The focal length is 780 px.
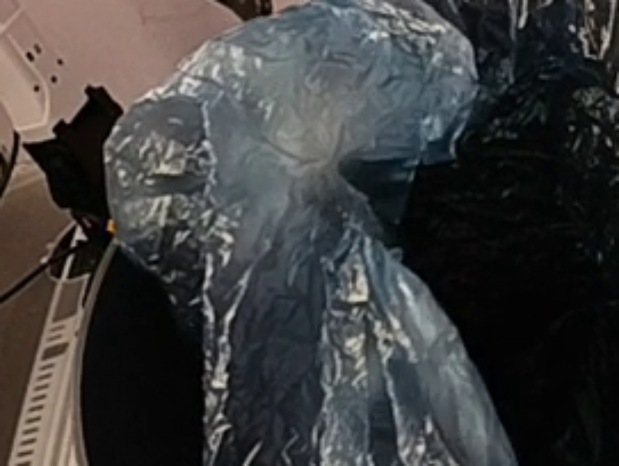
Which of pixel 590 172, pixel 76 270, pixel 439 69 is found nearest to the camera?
pixel 439 69

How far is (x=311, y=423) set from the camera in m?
0.123

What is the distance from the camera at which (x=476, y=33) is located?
9.87 inches

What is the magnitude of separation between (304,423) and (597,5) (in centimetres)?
17.6

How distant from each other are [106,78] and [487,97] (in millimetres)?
715

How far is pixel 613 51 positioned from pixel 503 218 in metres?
0.089

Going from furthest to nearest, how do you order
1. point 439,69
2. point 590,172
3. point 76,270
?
point 76,270 → point 590,172 → point 439,69

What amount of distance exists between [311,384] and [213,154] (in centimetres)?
6.6

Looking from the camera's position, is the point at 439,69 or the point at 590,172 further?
the point at 590,172

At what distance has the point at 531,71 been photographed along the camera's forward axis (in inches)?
10.16

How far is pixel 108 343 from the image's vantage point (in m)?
0.198

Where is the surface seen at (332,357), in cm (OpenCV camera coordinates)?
(0.4, 2.1, 13.0)

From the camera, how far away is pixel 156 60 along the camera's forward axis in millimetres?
882

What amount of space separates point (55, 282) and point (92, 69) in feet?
0.916

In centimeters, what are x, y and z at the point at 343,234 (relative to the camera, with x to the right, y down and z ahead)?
(0.7, 0.0, 15.1)

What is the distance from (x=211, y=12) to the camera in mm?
833

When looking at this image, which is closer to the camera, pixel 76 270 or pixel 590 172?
pixel 590 172

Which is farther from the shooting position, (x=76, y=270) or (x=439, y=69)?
(x=76, y=270)

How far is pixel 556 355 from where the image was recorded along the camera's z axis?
31.6cm

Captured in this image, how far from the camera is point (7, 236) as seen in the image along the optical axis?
33.57 inches

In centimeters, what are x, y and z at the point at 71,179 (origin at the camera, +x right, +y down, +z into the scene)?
(-20.6, -4.6, 65.5)

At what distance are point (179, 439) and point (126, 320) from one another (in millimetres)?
35

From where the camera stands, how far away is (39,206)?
865mm
